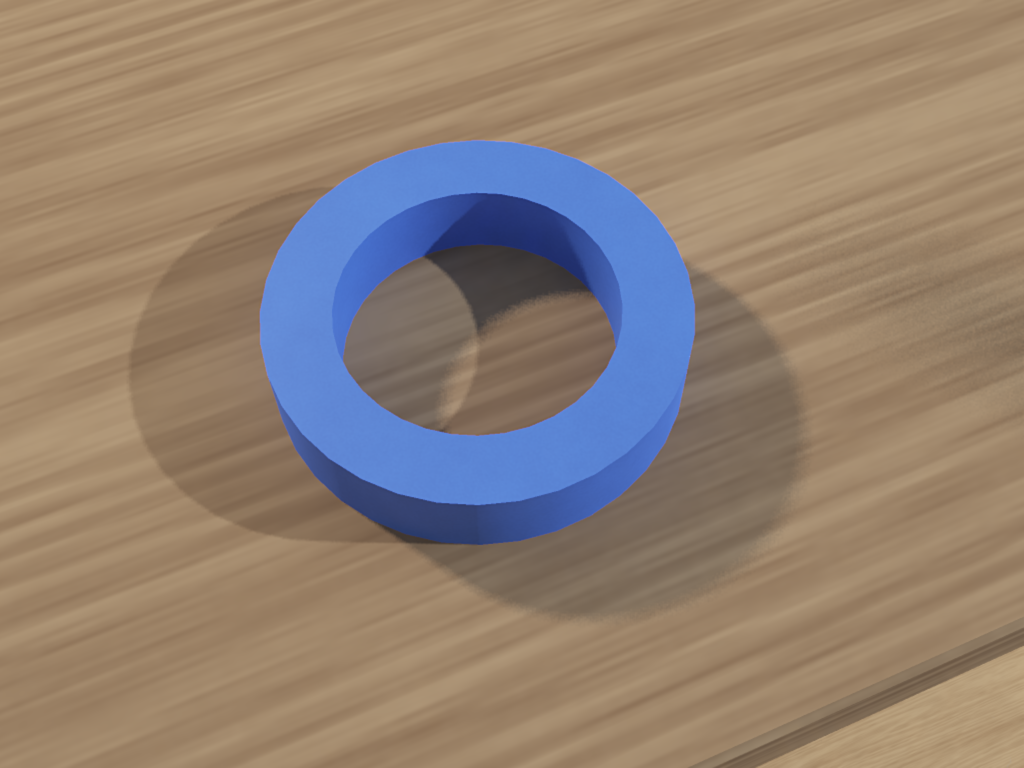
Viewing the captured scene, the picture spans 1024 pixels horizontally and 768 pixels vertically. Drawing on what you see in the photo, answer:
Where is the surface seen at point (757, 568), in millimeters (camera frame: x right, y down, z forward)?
(62, 47, 334)

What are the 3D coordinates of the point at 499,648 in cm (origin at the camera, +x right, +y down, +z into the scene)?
(-0.3, 6.5, 32.4)

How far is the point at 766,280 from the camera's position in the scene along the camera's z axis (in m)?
0.38

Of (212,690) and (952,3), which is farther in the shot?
(952,3)

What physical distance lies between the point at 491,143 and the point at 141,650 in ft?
0.54

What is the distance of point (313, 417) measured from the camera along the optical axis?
33.0cm

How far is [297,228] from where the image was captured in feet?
1.18

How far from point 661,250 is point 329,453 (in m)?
0.10

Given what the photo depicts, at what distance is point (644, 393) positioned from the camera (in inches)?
13.09

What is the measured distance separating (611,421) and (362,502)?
0.07 m

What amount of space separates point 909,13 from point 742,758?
0.823ft

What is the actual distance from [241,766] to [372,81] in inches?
8.48

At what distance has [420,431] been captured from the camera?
32.7 cm

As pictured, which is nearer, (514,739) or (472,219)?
(514,739)

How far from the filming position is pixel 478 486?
0.32m

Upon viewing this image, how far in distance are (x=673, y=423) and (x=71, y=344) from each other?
168mm

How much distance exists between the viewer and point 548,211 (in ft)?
1.19

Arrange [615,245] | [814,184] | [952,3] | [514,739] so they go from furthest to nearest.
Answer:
1. [952,3]
2. [814,184]
3. [615,245]
4. [514,739]

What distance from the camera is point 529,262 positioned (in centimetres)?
38.2

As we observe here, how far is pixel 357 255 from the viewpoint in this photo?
358 millimetres

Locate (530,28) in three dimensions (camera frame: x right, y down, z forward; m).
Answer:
(0.006, -0.115, 0.429)

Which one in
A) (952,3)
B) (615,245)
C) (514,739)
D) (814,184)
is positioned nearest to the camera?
(514,739)

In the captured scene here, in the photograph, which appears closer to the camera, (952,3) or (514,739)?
(514,739)
